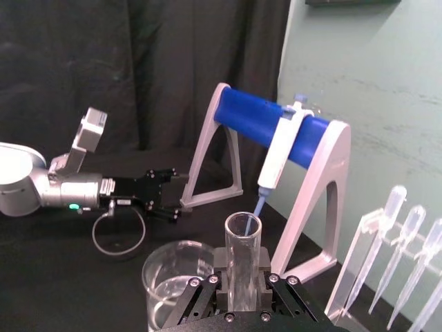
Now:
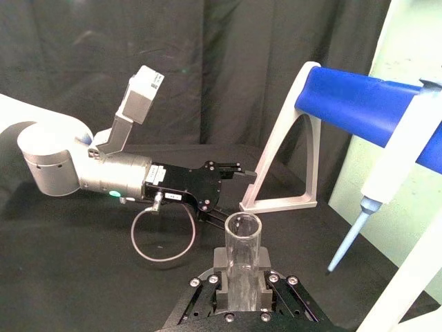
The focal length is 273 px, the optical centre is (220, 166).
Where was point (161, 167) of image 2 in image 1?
[110, 179]
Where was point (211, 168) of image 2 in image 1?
[152, 176]
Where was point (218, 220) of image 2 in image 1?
[162, 215]
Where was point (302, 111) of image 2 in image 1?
[219, 123]
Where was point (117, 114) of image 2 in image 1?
[73, 146]
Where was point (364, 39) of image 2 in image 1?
[271, 50]
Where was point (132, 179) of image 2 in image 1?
[88, 193]
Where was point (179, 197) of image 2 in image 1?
[129, 202]
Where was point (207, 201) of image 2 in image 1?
[152, 202]
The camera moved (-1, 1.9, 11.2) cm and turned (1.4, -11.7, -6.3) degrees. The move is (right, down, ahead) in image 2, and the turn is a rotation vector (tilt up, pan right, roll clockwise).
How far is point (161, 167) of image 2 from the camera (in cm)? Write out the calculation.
Same point in image 1: (110, 179)
Lens distortion: small
Without the rotation = (110, 179) rotated by (-1.4, 11.7, 6.3) degrees = (169, 176)
Shift in y = 176 - 167 = 9 px, too small to triangulate
Depth by eye ≈ 36.2 cm
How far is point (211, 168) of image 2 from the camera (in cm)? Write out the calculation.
Same point in image 1: (152, 176)
Lens distortion: small
Without the rotation = (152, 176) rotated by (-1.4, 11.7, 6.3) degrees = (208, 178)
Shift in y = 178 - 168 = 10 px
Pixels from centre = 178 - 166 = 12 px
Depth = (focal length × move down - pixels from centre × move ahead) / shift = (273 × 1.9 - 12 × 11.2) / 10 = (518.7 - 134.4) / 10 = 384.3 / 10 = 38.4 cm
